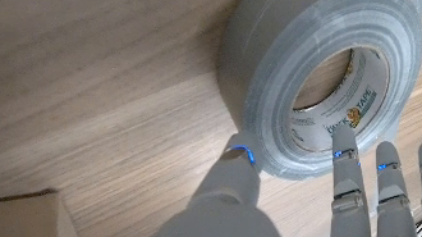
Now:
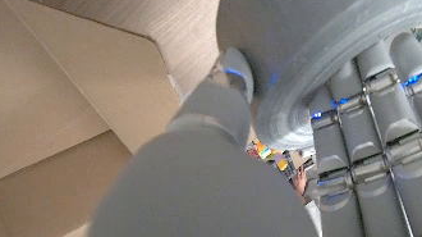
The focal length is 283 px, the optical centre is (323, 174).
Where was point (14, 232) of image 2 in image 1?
out of view
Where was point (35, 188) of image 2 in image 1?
out of view
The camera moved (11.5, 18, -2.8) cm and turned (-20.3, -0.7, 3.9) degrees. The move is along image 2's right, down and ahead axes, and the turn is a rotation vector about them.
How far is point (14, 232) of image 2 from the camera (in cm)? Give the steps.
In image 1: out of view, so can't triangulate
Depth by eye: about 39.5 cm
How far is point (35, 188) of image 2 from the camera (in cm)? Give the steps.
In image 1: out of view, so can't triangulate
Depth by eye: about 42.1 cm
